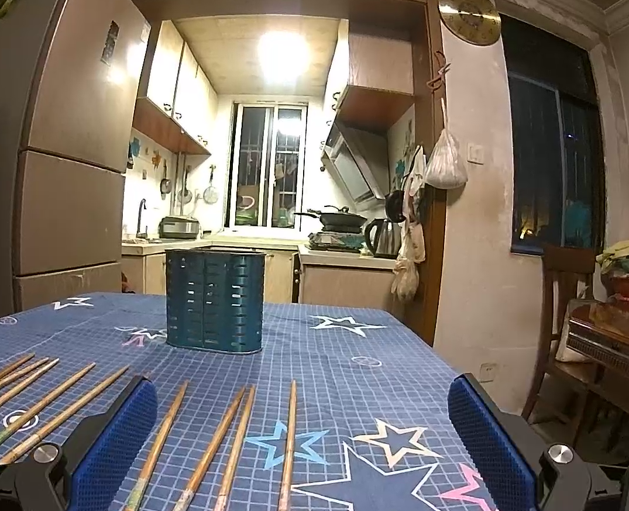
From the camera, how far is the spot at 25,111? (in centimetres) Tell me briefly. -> Somewhere near 70.4 cm.
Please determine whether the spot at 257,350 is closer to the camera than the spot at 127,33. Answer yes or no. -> yes
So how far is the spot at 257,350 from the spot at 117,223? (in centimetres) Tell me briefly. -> Looks like 103.8 cm.
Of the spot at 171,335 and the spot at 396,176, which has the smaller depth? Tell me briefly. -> The spot at 171,335 is the nearer one.
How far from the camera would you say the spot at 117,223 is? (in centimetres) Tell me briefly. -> It's roughly 124.0 cm from the lens.
